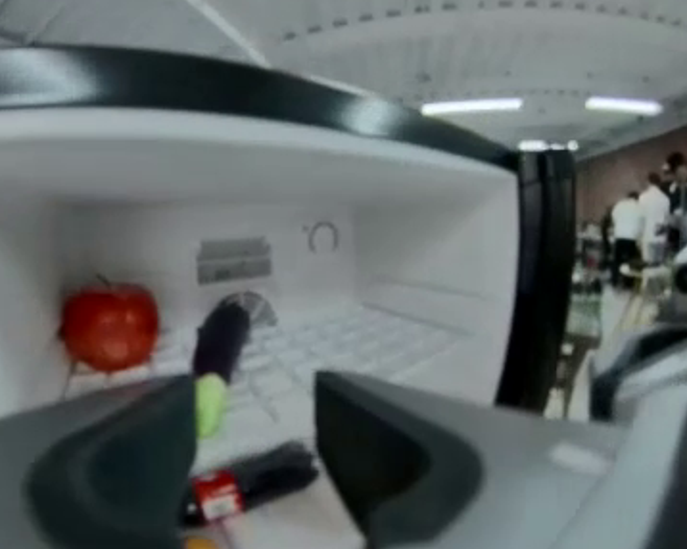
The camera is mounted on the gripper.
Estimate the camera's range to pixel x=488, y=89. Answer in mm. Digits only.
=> 3400
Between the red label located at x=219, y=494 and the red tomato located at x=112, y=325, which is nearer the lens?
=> red tomato
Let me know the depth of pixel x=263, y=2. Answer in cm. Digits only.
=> 156.5
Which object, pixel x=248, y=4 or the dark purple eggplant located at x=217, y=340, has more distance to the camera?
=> pixel x=248, y=4
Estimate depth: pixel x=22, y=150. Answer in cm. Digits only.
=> 4.7
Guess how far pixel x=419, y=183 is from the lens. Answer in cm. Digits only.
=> 21.9
